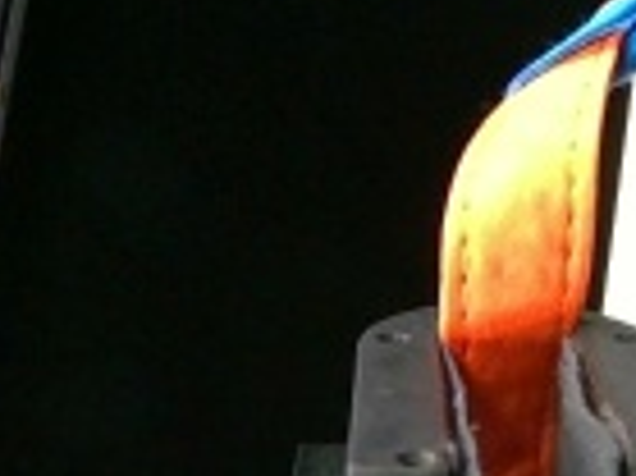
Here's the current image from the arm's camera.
Query: How far is the point at x=162, y=336 away from the orange strap at x=514, y=254 (meters)? Reply in plain English.
Result: roughly 1.07m
Query: How far is the point at x=441, y=6 from the point at x=299, y=107 (meters)? Reply in plain English.
Result: approx 0.23m
Query: Report the depth value at the orange strap at x=514, y=254. Report lengths in meters. Reply in plain English.
Result: The orange strap at x=514, y=254 sits about 0.11m away.
Query: what depth is the point at x=299, y=107 at
Report lengths in meters. Reply in plain English.
Result: 1.22m.
Query: What distance is the point at x=285, y=75 from the camera at (meters)? Reply in plain English.
Result: About 1.22m.
Query: how far is the point at x=112, y=295 from the point at x=336, y=57 in real life
Report lengths in meters. Reply in plain English.
Result: ~0.39m
Query: At what distance from the camera does the point at x=162, y=336 appear (meters)? Reply in plain English.
Result: Roughly 1.16m from the viewpoint.
